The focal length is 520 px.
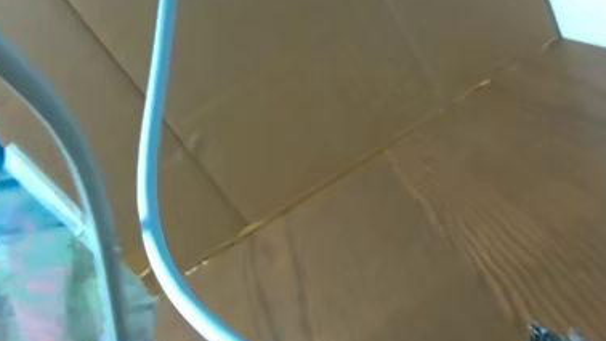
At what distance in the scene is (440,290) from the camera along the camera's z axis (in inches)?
20.93

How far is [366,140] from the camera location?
0.867 m

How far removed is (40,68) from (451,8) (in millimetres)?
613

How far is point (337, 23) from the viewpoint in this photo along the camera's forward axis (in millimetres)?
796

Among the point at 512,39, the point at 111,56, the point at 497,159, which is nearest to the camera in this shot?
the point at 497,159

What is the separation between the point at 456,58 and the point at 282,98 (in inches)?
11.22

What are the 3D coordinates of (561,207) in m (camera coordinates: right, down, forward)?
(0.272, 0.039, 0.530)

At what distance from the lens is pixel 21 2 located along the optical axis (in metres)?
0.739

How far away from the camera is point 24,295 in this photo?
35.71 inches

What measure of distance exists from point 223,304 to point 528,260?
1.445ft

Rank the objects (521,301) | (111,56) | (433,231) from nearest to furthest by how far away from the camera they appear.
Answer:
(521,301) → (433,231) → (111,56)

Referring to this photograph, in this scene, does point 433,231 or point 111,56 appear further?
point 111,56

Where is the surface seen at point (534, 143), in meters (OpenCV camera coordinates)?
(0.293, -0.034, 0.644)

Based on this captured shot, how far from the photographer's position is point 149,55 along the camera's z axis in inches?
30.83

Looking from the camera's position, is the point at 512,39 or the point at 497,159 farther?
the point at 512,39

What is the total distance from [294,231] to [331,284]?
0.589 feet

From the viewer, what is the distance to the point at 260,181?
87.4 cm

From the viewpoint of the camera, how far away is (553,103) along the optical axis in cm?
69.5

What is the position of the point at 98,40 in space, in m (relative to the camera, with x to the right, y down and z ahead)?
(-0.289, -0.183, 0.768)

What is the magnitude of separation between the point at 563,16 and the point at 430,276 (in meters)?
0.503

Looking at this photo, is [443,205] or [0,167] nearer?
[443,205]

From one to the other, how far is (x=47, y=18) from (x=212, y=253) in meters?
0.437

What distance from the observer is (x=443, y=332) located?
486 mm
